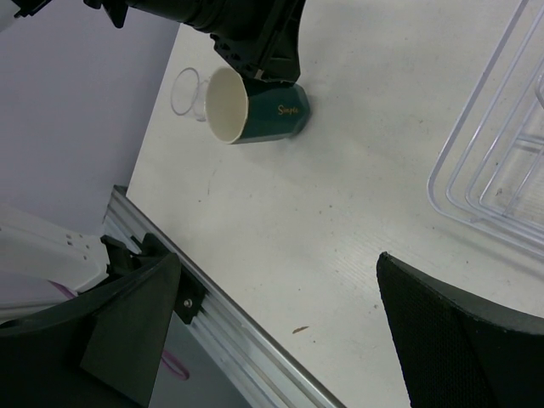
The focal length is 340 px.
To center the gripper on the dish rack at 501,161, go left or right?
Right.

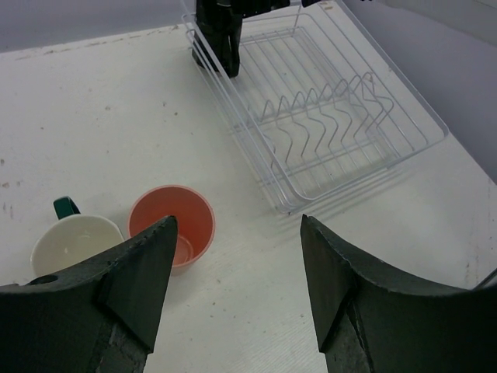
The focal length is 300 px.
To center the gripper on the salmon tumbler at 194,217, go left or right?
Left.

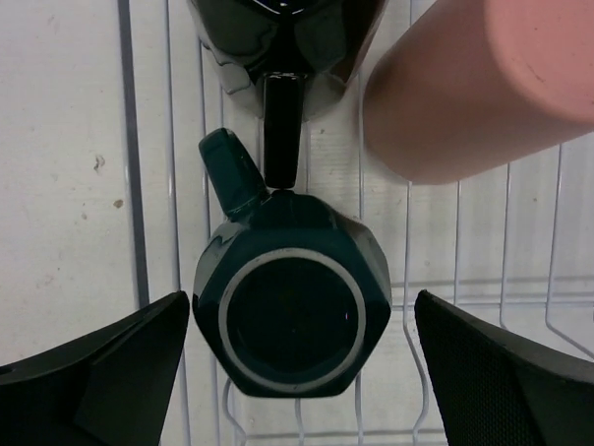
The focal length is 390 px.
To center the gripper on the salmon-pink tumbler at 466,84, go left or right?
Right.

